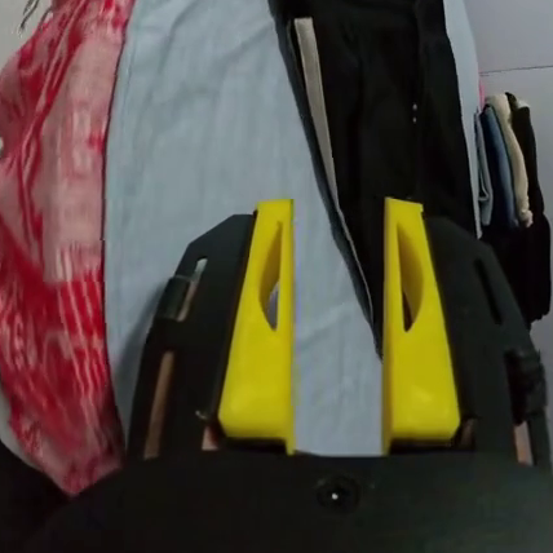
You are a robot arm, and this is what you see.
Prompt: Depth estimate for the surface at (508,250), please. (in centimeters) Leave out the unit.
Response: 86

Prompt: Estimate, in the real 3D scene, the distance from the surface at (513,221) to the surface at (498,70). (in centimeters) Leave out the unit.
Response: 69

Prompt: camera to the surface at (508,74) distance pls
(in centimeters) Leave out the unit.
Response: 102

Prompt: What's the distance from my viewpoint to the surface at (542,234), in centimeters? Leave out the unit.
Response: 80

